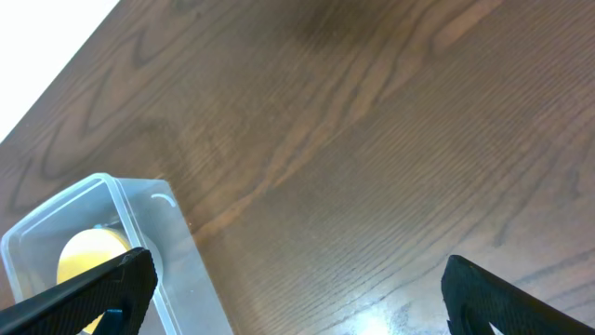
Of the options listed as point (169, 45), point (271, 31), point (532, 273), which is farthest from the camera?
point (169, 45)

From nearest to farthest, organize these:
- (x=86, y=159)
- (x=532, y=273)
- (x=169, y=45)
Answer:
(x=532, y=273)
(x=169, y=45)
(x=86, y=159)

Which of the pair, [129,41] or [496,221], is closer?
[496,221]

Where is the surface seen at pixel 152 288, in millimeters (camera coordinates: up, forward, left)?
(-40, 98, 47)

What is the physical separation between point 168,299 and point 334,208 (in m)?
0.20

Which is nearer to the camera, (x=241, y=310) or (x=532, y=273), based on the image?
(x=532, y=273)

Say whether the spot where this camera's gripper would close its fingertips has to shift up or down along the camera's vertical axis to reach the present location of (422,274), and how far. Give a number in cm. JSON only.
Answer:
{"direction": "down", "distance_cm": 7.4}

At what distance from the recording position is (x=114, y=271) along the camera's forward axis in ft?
0.27

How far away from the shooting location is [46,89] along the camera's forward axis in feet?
1.50

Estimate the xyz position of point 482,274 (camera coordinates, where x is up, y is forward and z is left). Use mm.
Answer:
(-27, 75, -47)

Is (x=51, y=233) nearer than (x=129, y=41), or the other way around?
(x=51, y=233)

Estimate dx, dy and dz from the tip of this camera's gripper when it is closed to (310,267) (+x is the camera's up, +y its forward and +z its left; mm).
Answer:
(-78, 240, -18)

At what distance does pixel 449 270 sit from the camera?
8.9 centimetres

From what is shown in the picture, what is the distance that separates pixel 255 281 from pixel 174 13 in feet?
1.16

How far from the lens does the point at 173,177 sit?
1.277 feet

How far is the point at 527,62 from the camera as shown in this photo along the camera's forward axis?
27.5 centimetres

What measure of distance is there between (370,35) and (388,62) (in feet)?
0.12

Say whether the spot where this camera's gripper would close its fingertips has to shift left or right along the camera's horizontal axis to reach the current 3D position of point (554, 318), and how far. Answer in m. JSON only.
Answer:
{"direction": "right", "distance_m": 0.049}

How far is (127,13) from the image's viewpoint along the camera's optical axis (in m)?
0.41

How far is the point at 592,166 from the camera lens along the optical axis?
0.26m

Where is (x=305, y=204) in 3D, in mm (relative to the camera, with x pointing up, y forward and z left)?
(-42, 337, -12)

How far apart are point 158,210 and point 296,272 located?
177 mm

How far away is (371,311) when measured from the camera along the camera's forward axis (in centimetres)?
31.6

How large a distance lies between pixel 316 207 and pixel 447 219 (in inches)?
5.20

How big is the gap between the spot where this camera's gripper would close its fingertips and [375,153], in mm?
241

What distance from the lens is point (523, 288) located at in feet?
0.90

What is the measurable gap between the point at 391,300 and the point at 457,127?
0.19 metres
